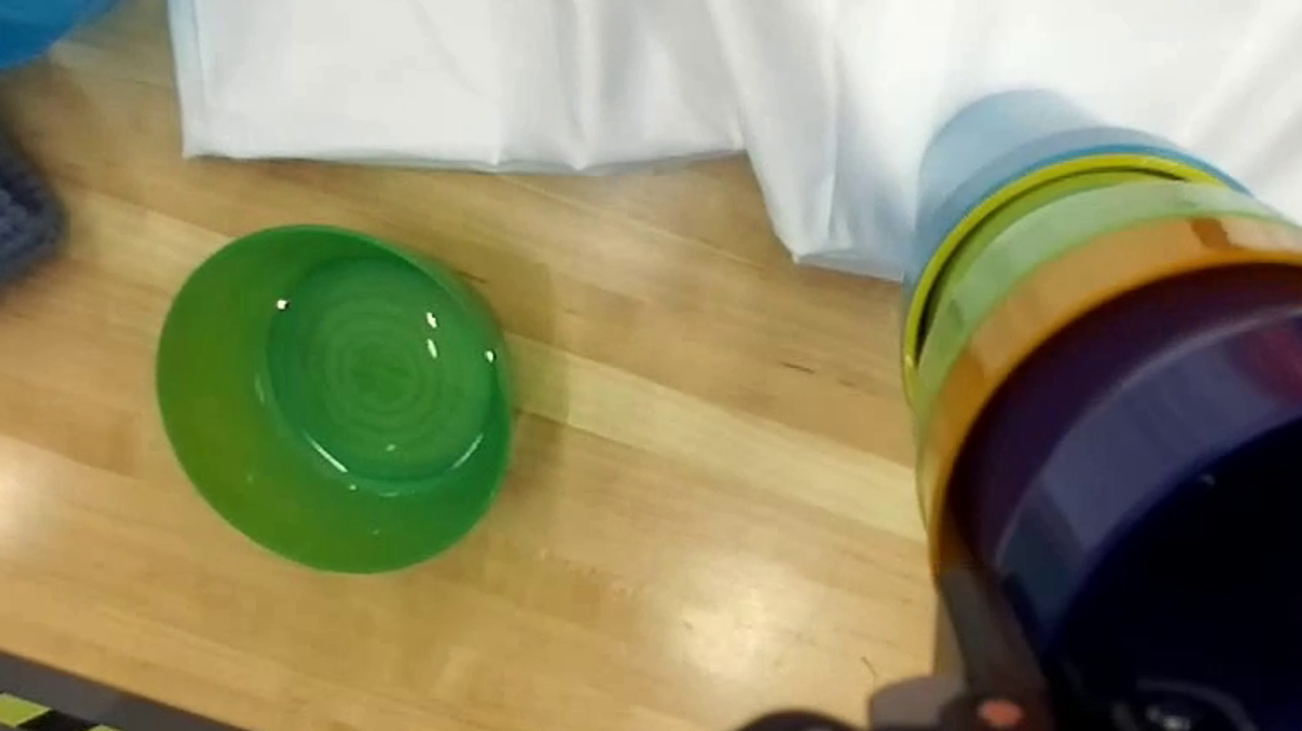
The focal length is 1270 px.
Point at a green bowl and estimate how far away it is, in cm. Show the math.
Location: (332, 349)
Opposite edges: (158, 399), (510, 399)
Size in pixels = 510 - 158 = 352 px
True size ≈ 11.5 cm
Depth = focal length · true size / size in pixels = 1270 · 11.5 / 352 = 41.5 cm
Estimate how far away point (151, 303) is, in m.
0.458
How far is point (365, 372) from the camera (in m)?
0.460
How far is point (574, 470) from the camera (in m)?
0.470
